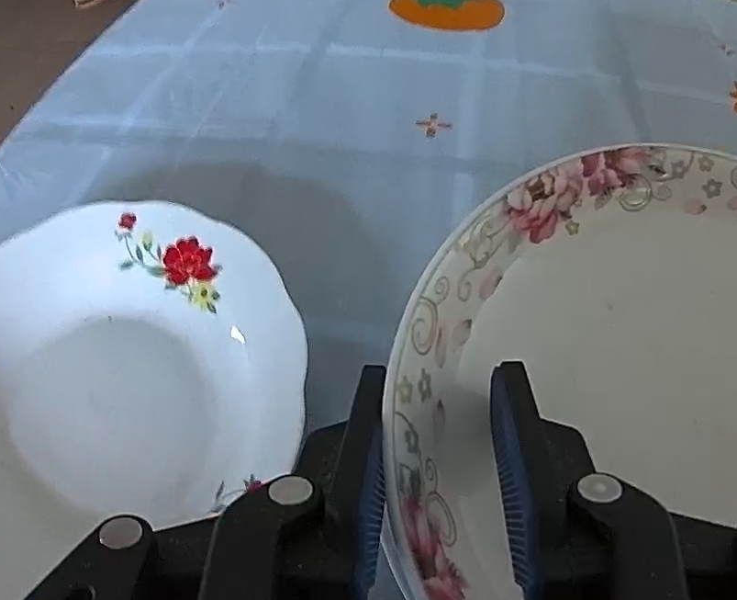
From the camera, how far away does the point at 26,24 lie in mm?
2340

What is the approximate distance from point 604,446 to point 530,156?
18.9 centimetres

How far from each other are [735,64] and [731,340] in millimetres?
330

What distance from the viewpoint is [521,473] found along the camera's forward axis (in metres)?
0.084

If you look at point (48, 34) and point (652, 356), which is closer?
point (652, 356)

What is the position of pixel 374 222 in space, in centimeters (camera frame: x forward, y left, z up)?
(25.6, -0.2, 3.5)

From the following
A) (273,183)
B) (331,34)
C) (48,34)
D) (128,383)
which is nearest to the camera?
(128,383)

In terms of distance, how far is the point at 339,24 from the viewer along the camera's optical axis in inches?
14.75

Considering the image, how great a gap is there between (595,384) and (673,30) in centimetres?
38.4

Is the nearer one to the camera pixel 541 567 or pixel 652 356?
pixel 541 567

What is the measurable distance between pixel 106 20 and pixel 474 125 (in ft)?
8.688

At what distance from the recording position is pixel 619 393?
0.440 ft

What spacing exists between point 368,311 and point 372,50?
0.209 metres

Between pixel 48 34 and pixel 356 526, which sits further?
pixel 48 34

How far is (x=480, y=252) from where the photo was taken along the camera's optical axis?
5.36 inches

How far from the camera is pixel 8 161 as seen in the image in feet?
1.000

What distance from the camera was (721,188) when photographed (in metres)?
0.150

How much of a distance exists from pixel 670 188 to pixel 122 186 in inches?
10.30

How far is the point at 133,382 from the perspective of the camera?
0.684 feet

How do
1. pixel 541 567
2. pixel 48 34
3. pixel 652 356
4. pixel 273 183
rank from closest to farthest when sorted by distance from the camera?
1. pixel 541 567
2. pixel 652 356
3. pixel 273 183
4. pixel 48 34

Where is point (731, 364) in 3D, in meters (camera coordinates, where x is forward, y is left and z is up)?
(0.136, -0.101, -0.021)

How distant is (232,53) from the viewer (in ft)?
1.171

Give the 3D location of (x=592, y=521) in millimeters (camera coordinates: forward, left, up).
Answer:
(71, -30, -32)
